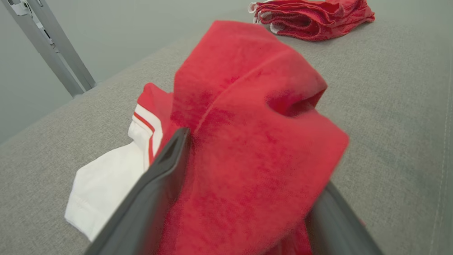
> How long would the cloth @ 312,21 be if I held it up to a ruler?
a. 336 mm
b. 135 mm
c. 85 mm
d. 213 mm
d. 213 mm
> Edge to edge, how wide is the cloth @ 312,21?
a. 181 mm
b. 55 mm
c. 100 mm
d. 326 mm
b. 55 mm
